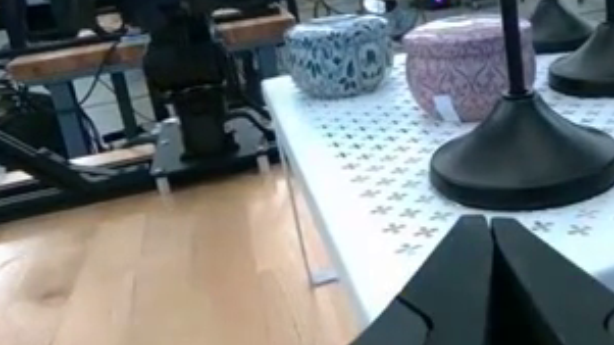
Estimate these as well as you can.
(1) I'm trying to figure out how much farther back the spot at (612, 7) is than the spot at (333, 184). Any idea?
Solution: ~5.0 cm.
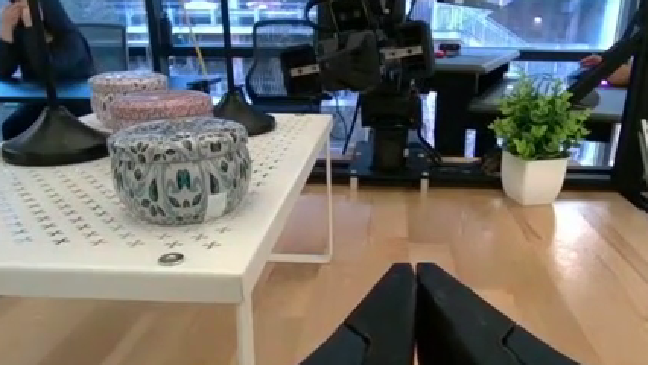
(2) I'm trying to figure out how much farther back the spot at (168, 25) is than the spot at (341, 339). Any idea?
Solution: ~348.3 cm.
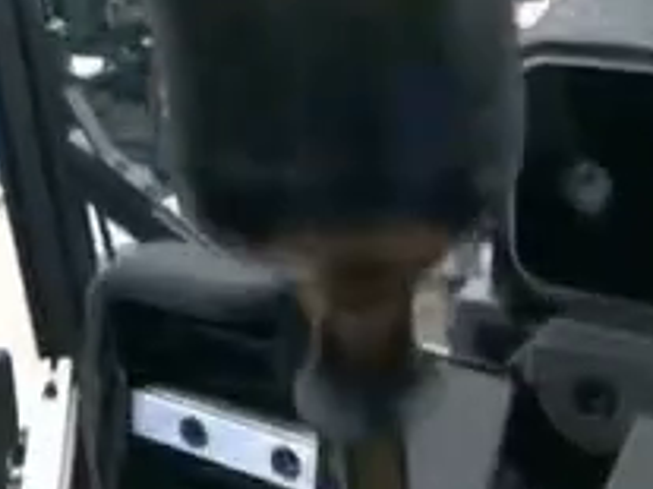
(3) I'm trying to figure out how much farther back the spot at (45, 380) is than the spot at (301, 67). Any idea?
Solution: ~50.7 cm.
